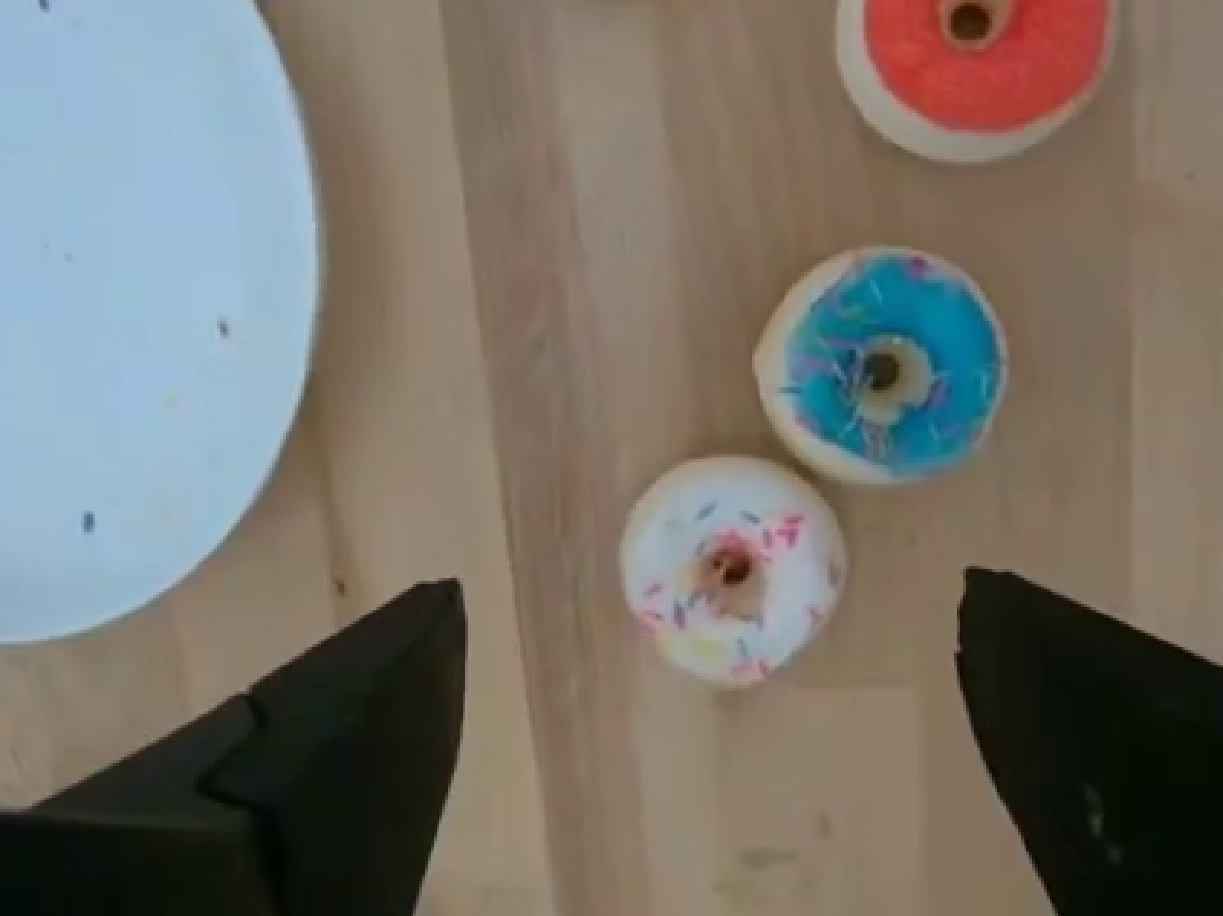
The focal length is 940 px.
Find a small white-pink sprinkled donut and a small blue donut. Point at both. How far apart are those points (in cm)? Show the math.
Small white-pink sprinkled donut: at (735, 550), depth: about 20.2 cm
Small blue donut: at (883, 351), depth: about 19.1 cm
Difference across the image: about 5.1 cm
Depth difference = 20.2 - 19.1 = 1.1 cm
Straight-line distance = sqrt(difference across the image^2 + depth difference^2) = sqrt(5.1^2 + 1.1^2) = 5.2 cm
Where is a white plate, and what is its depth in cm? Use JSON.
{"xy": [4, 261], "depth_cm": 22.4}
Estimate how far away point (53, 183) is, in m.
0.219
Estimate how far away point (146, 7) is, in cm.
20.6
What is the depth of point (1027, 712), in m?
0.089
